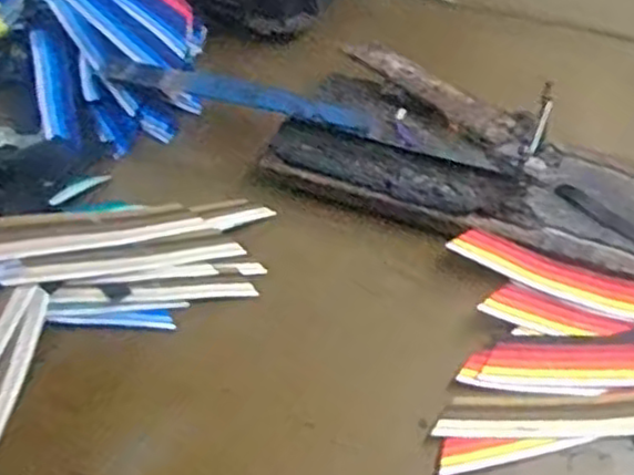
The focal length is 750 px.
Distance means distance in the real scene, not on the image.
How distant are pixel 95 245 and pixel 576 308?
1.273 feet

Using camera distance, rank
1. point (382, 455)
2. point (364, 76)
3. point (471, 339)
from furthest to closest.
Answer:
point (364, 76) > point (471, 339) > point (382, 455)

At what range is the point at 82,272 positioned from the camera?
0.62 m

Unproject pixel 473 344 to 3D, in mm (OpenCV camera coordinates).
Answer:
(122, 83, 566)

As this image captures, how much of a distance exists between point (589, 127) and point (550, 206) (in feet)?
1.08

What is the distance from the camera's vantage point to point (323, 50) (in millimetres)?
963

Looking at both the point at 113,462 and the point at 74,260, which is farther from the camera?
the point at 74,260

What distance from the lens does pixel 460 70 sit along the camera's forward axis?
0.97m

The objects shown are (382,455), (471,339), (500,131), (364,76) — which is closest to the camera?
(382,455)

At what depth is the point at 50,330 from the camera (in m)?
0.60

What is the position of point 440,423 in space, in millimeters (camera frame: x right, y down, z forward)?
(87, 130, 516)

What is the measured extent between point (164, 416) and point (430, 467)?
0.19 meters

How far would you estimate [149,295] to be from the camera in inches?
24.65

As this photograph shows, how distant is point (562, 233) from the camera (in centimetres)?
62.2

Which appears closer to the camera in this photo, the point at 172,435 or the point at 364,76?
the point at 172,435

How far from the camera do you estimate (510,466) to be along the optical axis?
495mm

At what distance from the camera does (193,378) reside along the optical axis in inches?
22.46

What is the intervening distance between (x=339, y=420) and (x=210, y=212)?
242mm

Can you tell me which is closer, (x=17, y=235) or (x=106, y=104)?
(x=17, y=235)

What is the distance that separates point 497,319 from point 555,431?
0.324ft

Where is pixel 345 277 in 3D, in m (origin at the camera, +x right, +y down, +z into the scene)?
(0.025, 0.033, 0.620)

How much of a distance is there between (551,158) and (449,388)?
264mm

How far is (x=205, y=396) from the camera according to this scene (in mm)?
557
